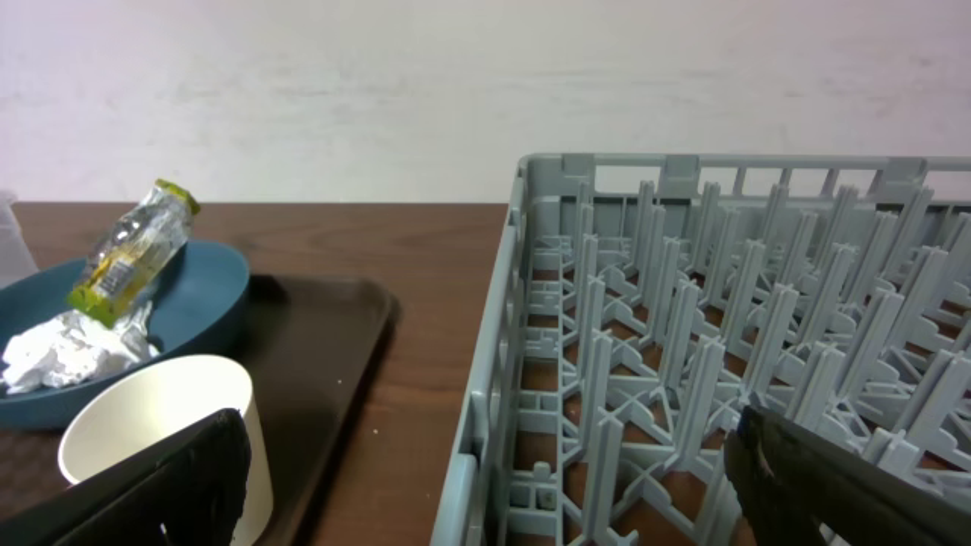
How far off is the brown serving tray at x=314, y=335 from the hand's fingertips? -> 32.6 centimeters
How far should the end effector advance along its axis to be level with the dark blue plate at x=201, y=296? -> 30.6 centimeters
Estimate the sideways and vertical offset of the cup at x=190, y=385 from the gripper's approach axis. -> left 14.4 centimeters and down 8.1 centimeters
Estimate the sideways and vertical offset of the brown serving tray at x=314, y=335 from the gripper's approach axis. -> left 13.5 centimeters and down 13.9 centimeters
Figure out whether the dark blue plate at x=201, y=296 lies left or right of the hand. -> left
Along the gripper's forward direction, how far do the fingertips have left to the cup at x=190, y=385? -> 12.3 centimeters
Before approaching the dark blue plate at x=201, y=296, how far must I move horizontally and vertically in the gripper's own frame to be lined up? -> left 24.7 centimeters and down 12.7 centimeters
